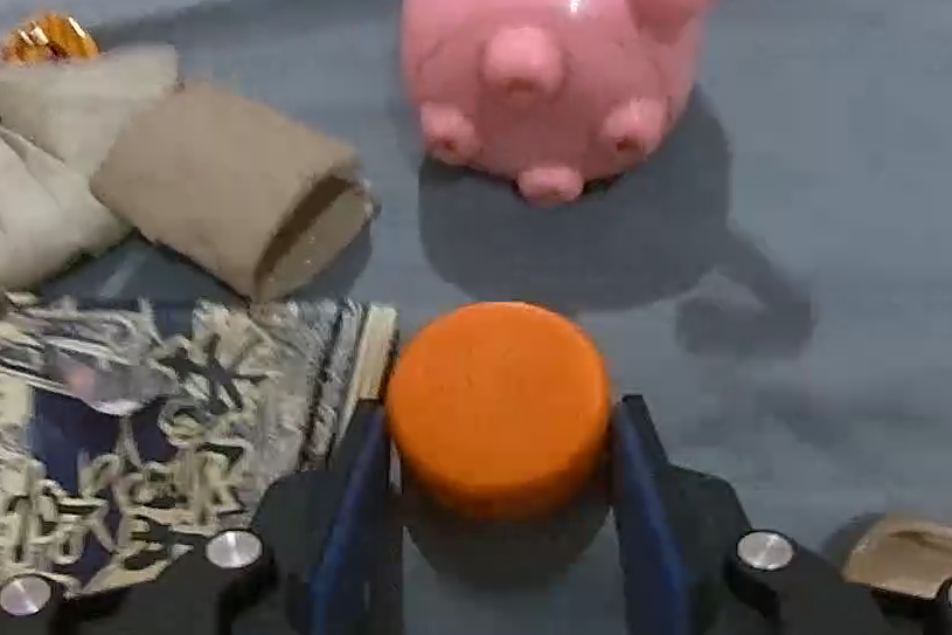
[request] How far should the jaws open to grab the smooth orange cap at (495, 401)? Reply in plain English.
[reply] Looks like 4 cm.
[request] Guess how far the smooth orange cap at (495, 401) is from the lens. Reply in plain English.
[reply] About 12 cm from the camera.
